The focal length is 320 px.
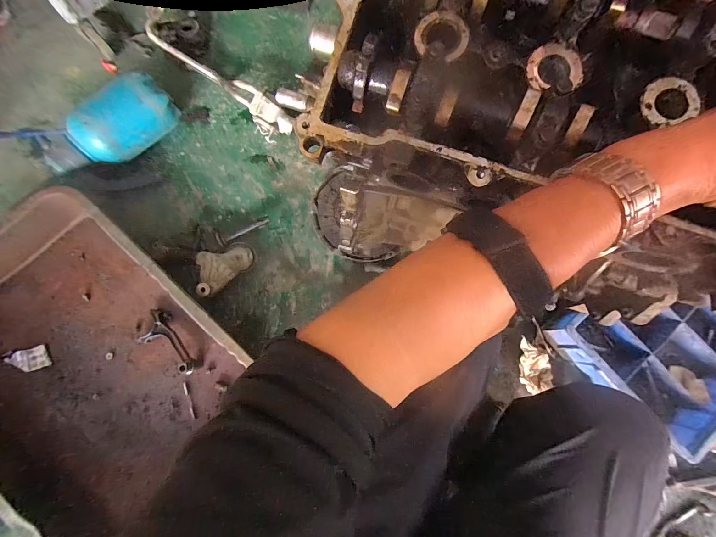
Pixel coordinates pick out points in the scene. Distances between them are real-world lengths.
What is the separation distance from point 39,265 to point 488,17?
93.2 centimetres

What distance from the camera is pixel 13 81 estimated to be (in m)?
0.81

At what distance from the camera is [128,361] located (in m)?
0.69

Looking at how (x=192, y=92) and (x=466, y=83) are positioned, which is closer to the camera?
(x=466, y=83)

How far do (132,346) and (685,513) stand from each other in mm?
1184

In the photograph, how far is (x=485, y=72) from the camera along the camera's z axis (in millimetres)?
242

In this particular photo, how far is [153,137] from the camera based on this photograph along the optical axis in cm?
74.2

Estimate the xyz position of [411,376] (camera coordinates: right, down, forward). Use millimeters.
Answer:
(28, 58, 171)

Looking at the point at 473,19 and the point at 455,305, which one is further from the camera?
the point at 473,19

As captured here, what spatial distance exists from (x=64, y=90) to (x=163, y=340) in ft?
2.30

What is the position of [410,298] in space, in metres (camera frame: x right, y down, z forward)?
(0.027, 0.015, 0.161)

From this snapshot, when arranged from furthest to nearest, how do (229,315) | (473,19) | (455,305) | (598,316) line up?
1. (229,315)
2. (598,316)
3. (473,19)
4. (455,305)

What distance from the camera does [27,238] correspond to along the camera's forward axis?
0.68 m

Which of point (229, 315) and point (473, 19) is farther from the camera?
point (229, 315)

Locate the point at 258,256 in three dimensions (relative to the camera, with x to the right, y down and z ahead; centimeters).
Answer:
(-22.7, -2.7, 72.6)

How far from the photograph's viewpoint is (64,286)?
27.75 inches

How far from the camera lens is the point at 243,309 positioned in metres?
0.70

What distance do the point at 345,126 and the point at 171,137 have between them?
745 millimetres

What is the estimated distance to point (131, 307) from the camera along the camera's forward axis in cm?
70.9

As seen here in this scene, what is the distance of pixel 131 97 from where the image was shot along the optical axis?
69.3 cm

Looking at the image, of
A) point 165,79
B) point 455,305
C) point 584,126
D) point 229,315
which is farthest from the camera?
point 165,79

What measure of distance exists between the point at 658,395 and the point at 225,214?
1.00 meters

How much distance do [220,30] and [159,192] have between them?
0.47m
